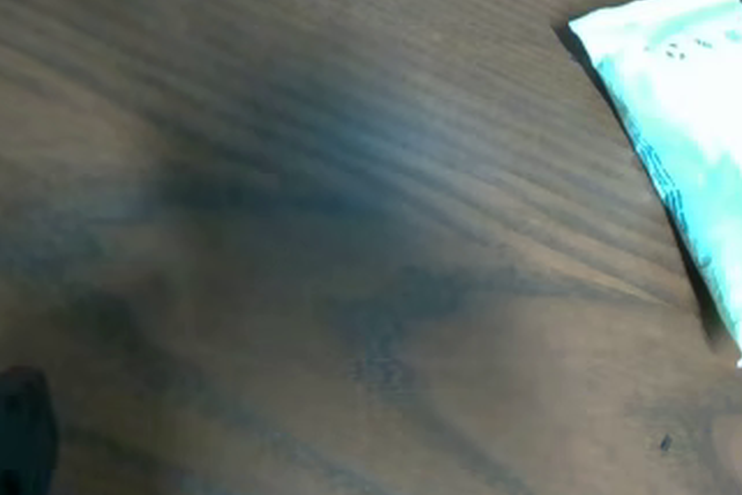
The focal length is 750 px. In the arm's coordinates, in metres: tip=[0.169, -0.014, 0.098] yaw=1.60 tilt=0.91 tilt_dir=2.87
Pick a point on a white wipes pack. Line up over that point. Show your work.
White wipes pack: pixel (733, 146)
Where the gripper would land: (248, 435)
Gap right in the image ~ 0.145 m
Gap up in the image ~ 0.090 m
Image right, in the arm's axes = (cos(yaw), sin(yaw)) = (cos(1.60), sin(1.60)) = (-0.029, 1.000)
Image up, in the arm's axes = (-sin(yaw), cos(yaw)) = (-1.000, -0.029)
Move = gap right * image right + gap up * image up = 0.145 * (-0.029, 1.000) + 0.090 * (-1.000, -0.029) = (-0.094, 0.142) m
Target = tip + move = (0.169, -0.014) + (-0.094, 0.142) = (0.075, 0.128) m
Length of the move = sqrt((-0.094)**2 + 0.142**2) = 0.170 m
Lined up to begin with (within 0.02 m)? 0.170 >= 0.02, so no
